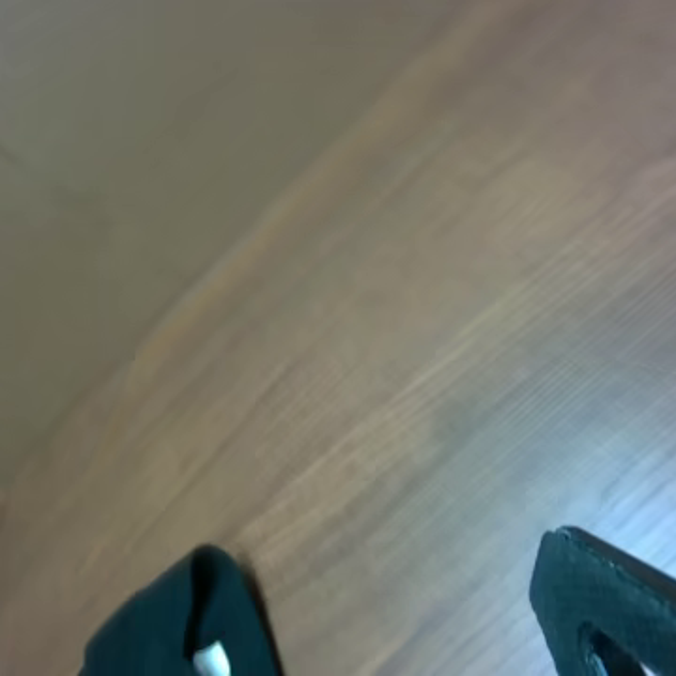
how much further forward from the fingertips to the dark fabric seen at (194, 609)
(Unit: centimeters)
Something like 28.3 cm.

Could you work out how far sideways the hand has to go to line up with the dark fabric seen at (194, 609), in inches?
Just about 1.8 in to the left.

